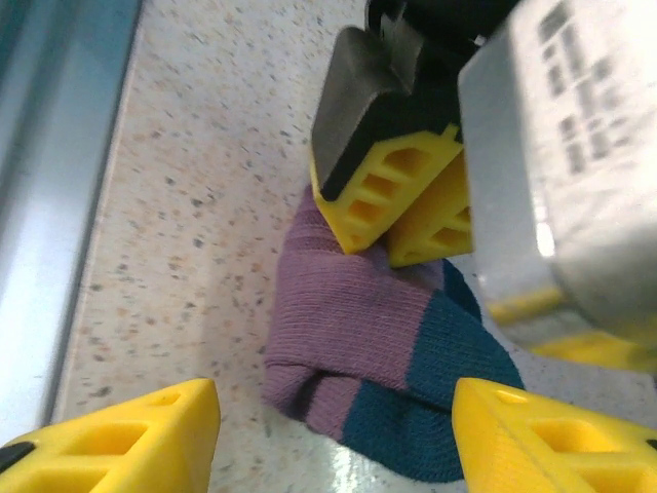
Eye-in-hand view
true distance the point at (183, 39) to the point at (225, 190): 75 mm.
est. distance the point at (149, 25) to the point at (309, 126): 82 mm.
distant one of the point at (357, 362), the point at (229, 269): The point at (229, 269).
